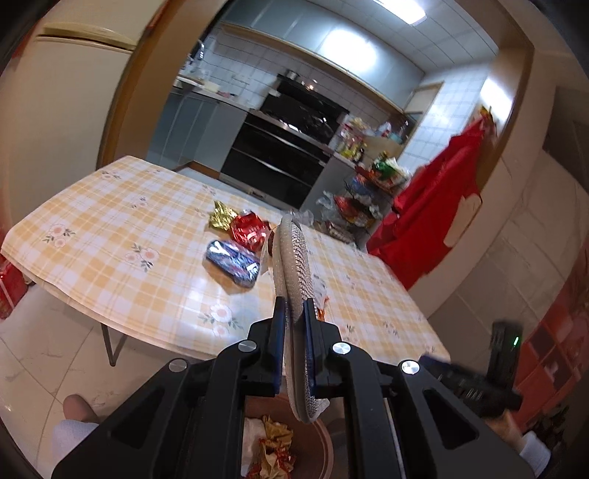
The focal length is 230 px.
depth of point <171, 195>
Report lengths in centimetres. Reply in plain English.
The range from the camera to point <171, 195> is 55.4 cm.
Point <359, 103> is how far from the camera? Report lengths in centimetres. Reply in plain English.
The range from the camera to point <359, 103> is 222.3 cm.
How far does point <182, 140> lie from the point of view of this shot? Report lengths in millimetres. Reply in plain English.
Point <182, 140> lies at roughly 1494 mm from the camera.
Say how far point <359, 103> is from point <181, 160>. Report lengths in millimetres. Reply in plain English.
Taking depth into account, point <359, 103> and point <181, 160> are 2064 mm apart.
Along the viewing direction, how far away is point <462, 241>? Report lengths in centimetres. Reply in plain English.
Point <462, 241> lies at roughly 92.3 cm from the camera.
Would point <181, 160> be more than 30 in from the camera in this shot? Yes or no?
Yes.
